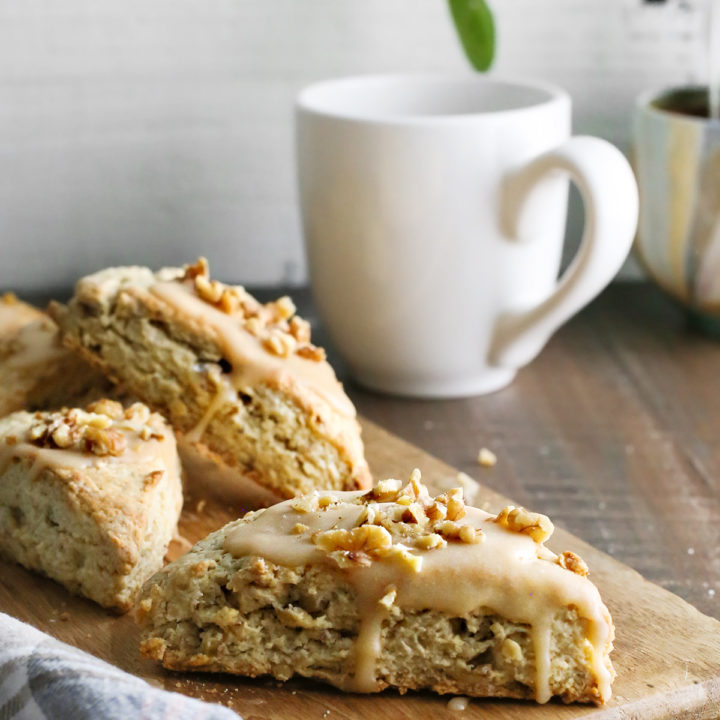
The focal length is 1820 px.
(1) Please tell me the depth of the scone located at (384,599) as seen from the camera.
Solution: 42.2 cm.
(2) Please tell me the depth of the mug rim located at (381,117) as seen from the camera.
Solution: 56.7 cm.
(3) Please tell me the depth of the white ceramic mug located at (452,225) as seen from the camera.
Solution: 57.5 cm.
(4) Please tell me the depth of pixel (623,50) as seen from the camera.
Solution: 68.9 cm.
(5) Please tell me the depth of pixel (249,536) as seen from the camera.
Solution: 43.7 cm.
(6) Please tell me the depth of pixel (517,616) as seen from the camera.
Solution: 42.3 cm.
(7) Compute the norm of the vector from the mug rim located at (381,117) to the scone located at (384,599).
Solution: 19.5 cm.
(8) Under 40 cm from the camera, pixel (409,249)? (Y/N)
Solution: N.
